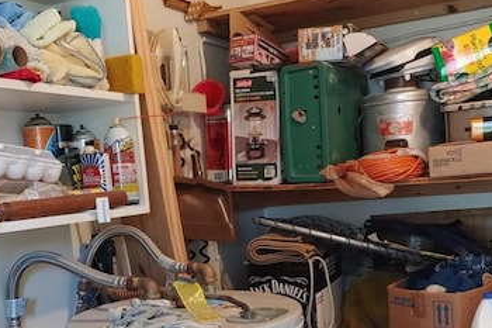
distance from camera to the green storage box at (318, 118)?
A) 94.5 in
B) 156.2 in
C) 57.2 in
A) 94.5 in
